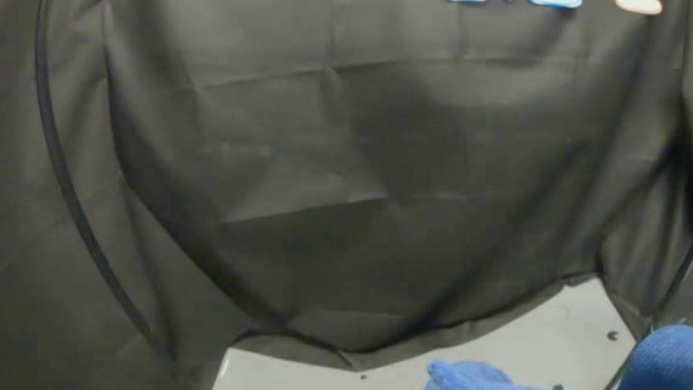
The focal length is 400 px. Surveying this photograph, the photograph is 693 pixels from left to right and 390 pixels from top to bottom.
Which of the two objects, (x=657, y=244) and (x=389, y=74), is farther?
(x=657, y=244)

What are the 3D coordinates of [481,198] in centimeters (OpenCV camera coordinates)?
(33.9, 0.7, 93.7)

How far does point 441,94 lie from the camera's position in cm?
84.4

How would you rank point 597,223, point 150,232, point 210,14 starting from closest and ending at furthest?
point 210,14
point 150,232
point 597,223

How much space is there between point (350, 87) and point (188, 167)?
1.469 ft

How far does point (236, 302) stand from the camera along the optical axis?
1.111m

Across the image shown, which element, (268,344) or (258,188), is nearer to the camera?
(258,188)

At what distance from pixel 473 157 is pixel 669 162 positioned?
71.3cm

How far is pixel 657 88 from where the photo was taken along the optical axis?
847mm

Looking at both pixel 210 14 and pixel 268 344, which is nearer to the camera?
pixel 210 14

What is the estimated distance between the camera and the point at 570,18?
2.519 feet

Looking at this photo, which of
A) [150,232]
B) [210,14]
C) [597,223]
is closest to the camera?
[210,14]

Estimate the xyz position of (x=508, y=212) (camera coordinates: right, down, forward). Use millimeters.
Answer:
(423, 51, 957)

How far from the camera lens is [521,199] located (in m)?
0.945

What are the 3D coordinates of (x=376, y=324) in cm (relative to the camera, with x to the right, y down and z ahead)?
(7.1, 41.0, 103.8)

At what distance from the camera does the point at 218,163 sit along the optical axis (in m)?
0.913

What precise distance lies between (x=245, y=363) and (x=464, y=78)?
42.43 inches

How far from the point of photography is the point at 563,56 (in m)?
0.804

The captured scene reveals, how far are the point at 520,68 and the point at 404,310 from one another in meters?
0.798

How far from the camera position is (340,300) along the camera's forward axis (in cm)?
104.5

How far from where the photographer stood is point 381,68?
0.842 meters

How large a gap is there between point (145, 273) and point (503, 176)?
3.136 ft

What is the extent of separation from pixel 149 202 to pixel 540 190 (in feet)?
3.436
